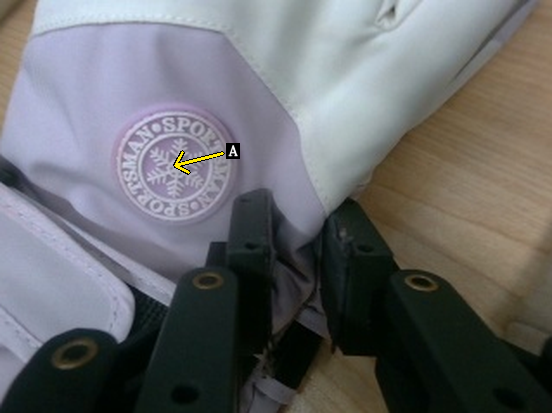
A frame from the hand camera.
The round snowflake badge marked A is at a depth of 9.1 centimeters.
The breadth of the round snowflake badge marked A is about 2.7 centimeters.
